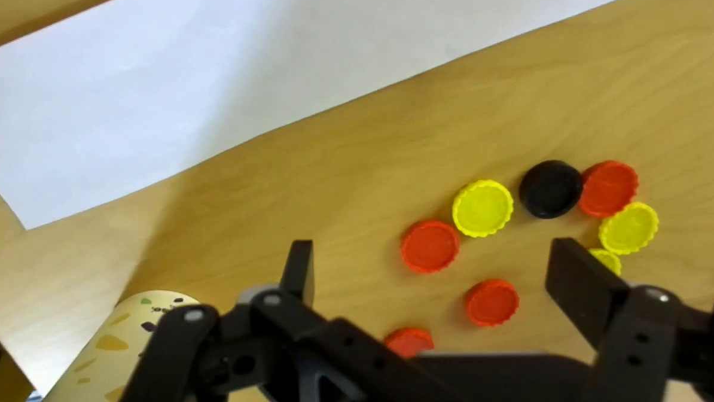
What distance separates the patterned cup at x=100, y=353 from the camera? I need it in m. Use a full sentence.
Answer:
The camera is separated from the patterned cup at x=100, y=353 by 0.193m.
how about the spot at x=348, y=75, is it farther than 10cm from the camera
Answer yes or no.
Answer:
Yes.
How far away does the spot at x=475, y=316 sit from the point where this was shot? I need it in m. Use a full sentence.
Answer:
The spot at x=475, y=316 is at a depth of 0.267m.
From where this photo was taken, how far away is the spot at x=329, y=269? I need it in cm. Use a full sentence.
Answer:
The camera is separated from the spot at x=329, y=269 by 24.5cm.
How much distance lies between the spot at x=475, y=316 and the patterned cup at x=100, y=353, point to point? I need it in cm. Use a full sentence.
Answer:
From the spot at x=475, y=316 to the patterned cup at x=100, y=353 it is 20.0cm.
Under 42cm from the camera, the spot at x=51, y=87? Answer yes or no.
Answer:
Yes.
